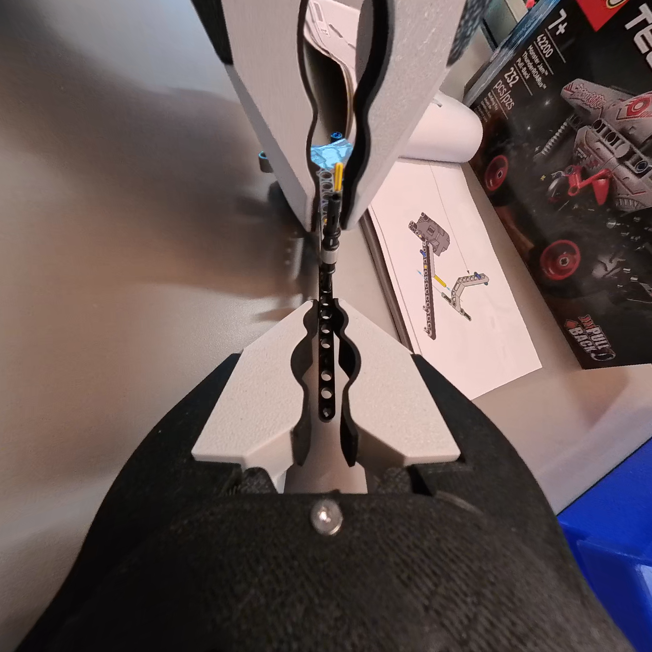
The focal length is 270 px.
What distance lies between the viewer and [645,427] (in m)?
0.262

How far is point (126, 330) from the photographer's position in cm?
12.8

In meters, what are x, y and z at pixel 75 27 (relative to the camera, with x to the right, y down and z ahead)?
(-0.144, -0.171, 0.157)

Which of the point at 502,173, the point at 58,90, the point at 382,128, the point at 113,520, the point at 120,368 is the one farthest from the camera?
the point at 502,173

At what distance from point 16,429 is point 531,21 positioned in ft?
1.409

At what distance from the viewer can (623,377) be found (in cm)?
27.1

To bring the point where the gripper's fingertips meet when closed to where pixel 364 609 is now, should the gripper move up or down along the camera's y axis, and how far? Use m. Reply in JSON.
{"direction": "down", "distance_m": 0.056}

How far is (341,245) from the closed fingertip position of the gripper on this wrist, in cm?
5.4

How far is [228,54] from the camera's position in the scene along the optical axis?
74 millimetres

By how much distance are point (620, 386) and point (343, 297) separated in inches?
11.73

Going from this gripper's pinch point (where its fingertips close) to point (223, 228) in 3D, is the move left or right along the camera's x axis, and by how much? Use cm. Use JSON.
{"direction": "left", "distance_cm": 5.9}

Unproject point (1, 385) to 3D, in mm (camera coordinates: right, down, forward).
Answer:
(-127, 24, 107)

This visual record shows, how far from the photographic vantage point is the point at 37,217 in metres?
0.126

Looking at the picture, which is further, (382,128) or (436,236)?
(436,236)

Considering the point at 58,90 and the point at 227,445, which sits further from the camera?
the point at 58,90

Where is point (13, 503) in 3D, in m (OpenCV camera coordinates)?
(-0.115, 0.065, 0.100)

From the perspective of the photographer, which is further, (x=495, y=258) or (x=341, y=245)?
(x=495, y=258)

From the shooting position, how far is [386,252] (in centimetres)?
19.2

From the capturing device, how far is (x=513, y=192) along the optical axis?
0.247 meters

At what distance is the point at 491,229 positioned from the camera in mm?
255

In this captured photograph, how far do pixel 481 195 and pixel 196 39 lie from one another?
0.852 feet

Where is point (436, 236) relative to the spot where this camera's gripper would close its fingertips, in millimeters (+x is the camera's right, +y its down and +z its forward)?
(90, -58, 69)

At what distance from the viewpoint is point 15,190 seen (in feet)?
0.413

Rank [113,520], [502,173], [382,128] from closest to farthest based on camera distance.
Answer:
1. [113,520]
2. [382,128]
3. [502,173]

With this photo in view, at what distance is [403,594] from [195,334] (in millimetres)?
129

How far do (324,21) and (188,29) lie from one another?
0.416 feet

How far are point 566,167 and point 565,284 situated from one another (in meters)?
0.093
